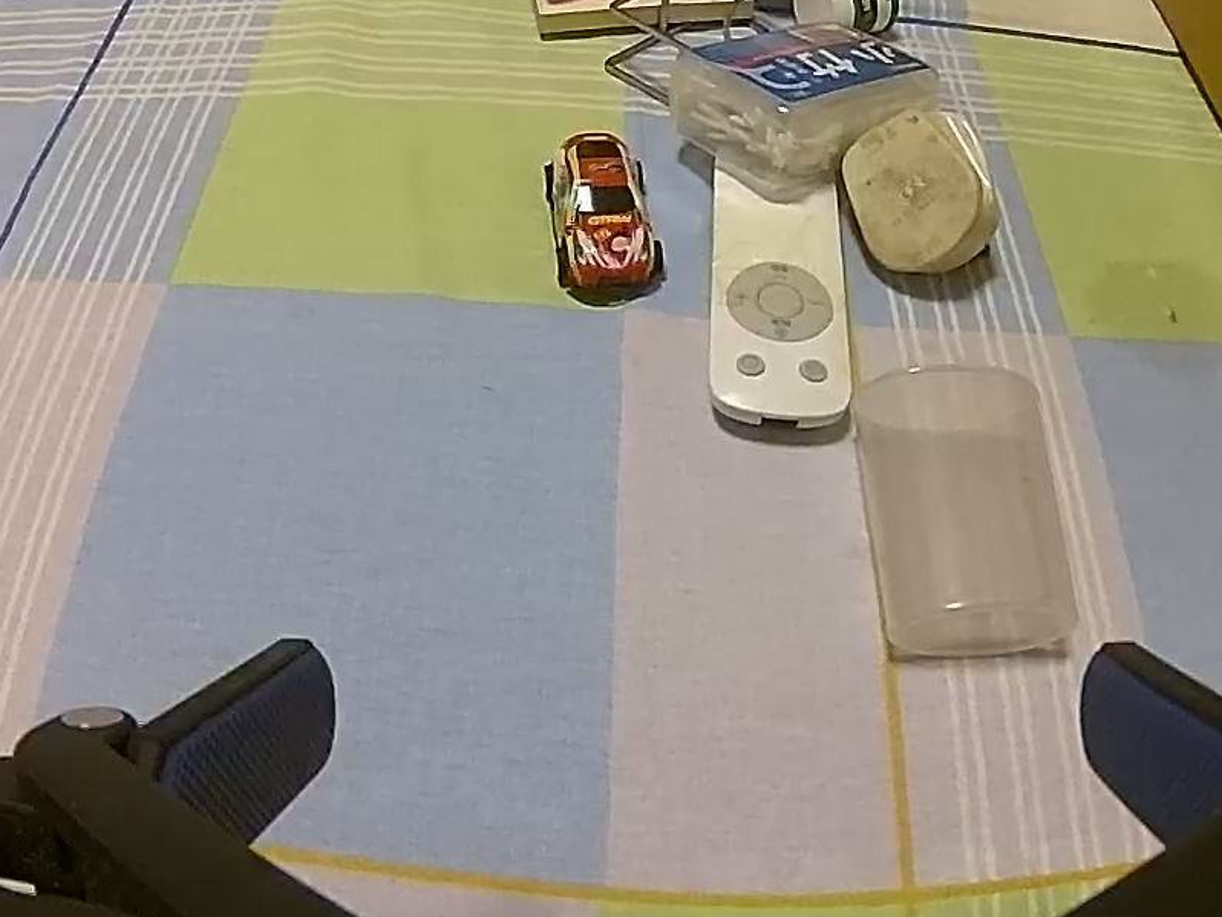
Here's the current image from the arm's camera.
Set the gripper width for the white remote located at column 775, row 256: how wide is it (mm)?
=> Approximately 40 mm.
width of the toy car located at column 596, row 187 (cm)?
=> Approximately 2.9 cm.
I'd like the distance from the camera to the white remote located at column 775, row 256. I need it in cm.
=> Approximately 35.1 cm.
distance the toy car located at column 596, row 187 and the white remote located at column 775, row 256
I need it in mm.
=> Approximately 59 mm.
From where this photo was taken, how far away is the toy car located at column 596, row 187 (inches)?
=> Approximately 13.8 in.
